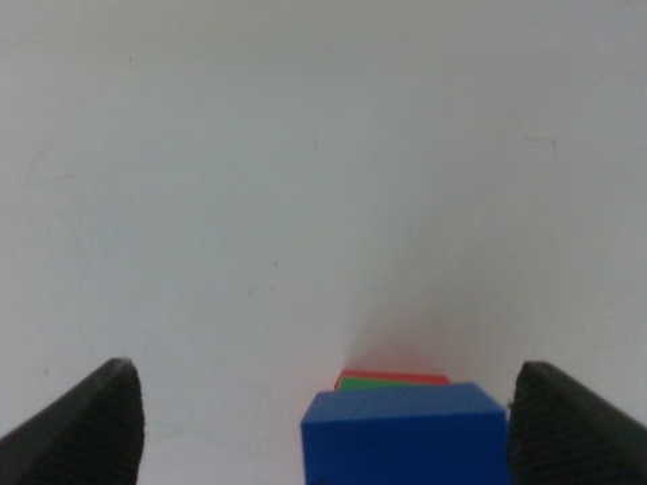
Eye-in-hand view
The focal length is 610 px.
The actual distance between the surface at 630,186 and the blue cube at 402,431 is close to 20 centimeters.
The actual distance between the surface at 61,206 and the surface at 523,74 is close to 24 centimeters.
The actual distance between the surface at 275,256 and the surface at 488,185 is close to 11 centimeters.
The actual distance between the surface at 425,342 and the surface at 217,427 is close to 11 centimeters.
Relative to the camera, the surface at 488,185 sits at a depth of 30 centimeters.
The photo places the surface at 523,74 at a depth of 31 centimeters.
The depth of the blue cube at 402,431 is 16 centimeters.
From the viewpoint of this photo, the surface at 217,427 is 29 centimeters away.
